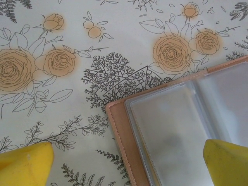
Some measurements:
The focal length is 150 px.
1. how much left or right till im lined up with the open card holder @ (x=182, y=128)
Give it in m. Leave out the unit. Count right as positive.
0.049
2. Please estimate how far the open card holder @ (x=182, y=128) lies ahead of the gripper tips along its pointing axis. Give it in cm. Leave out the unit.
3.9
